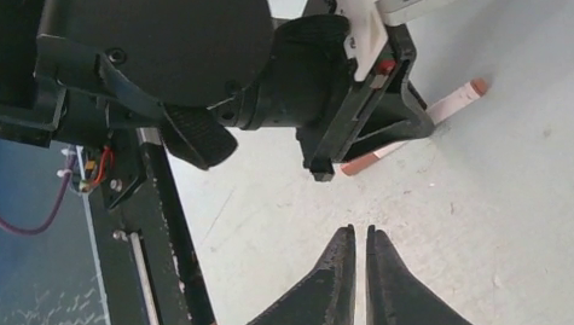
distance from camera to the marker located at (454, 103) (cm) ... 34.7
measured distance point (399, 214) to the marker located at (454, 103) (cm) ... 8.7
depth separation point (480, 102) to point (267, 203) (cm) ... 12.1
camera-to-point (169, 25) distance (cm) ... 20.2
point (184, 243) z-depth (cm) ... 53.4
